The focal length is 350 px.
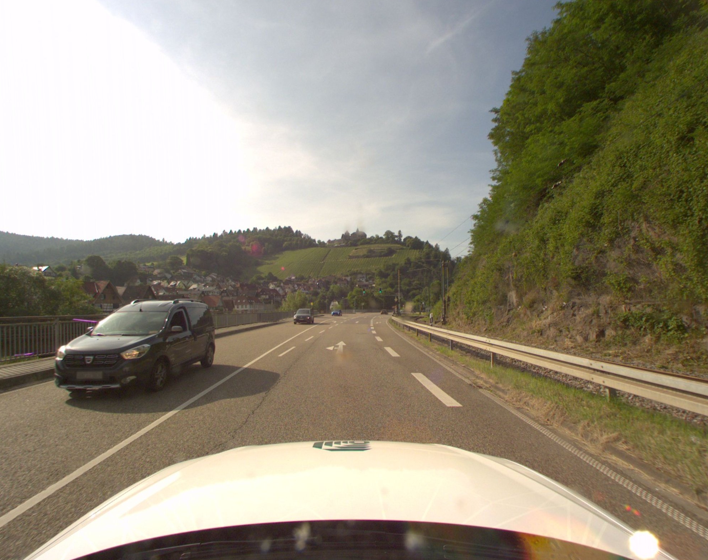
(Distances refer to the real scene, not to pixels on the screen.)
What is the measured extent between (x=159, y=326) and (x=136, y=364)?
2.40m

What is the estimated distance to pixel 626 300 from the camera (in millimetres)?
14125

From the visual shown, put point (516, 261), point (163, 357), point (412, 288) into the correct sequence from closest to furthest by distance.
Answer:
point (163, 357), point (516, 261), point (412, 288)

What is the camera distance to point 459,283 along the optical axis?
1363 inches

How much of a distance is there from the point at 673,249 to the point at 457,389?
10026 mm

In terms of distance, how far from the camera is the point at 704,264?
10.6m

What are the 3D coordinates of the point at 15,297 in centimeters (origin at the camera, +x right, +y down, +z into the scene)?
(-4796, 252, 4648)

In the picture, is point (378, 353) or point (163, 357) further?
point (378, 353)

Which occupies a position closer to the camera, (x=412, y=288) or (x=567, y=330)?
(x=567, y=330)

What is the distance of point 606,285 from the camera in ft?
48.9

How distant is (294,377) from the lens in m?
7.86

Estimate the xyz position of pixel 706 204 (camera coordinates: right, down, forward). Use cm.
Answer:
(1015, -211, 1082)

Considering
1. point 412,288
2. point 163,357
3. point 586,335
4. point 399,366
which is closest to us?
point 163,357

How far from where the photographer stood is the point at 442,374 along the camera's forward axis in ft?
27.0

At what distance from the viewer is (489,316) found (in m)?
25.6

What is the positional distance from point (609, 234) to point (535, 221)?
9103 mm

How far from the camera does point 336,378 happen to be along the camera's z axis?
773 cm

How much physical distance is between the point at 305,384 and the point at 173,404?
255cm

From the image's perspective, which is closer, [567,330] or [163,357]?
[163,357]

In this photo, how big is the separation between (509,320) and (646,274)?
10019 mm

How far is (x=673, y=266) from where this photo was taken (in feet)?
38.4

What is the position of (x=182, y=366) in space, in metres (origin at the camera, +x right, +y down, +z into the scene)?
(-3.88, 1.92, 7.47)

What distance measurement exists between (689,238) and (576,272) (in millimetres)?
5807
